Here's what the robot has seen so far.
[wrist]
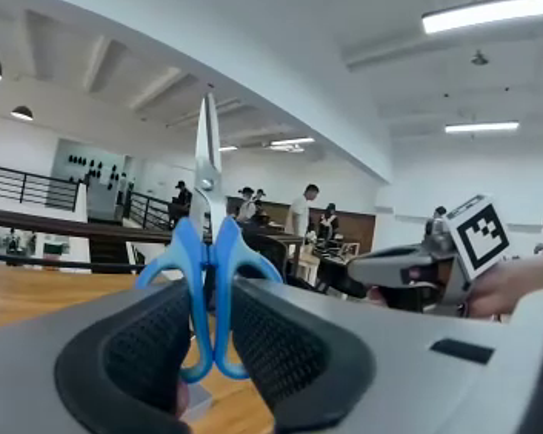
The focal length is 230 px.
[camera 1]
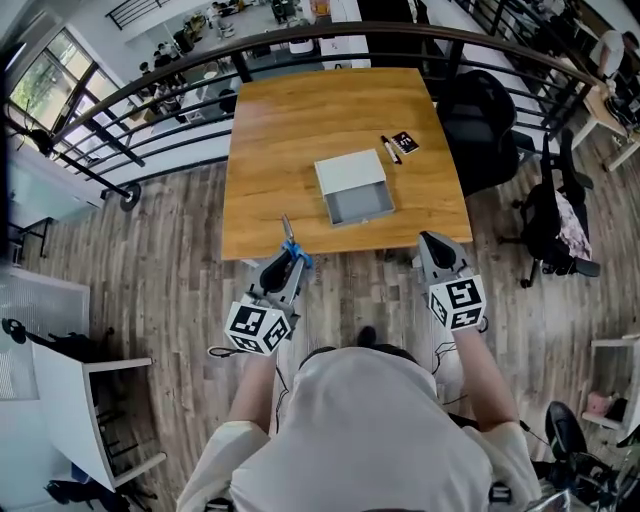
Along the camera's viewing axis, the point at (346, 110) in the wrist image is 332 cm out.
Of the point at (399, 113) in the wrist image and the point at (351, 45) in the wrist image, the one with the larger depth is the point at (399, 113) in the wrist image.
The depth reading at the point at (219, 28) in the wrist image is 141 cm.
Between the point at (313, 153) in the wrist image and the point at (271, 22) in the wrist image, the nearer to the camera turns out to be the point at (271, 22) in the wrist image.
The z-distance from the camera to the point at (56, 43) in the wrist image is 231 cm.
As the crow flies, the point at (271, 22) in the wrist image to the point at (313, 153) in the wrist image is 482 cm.
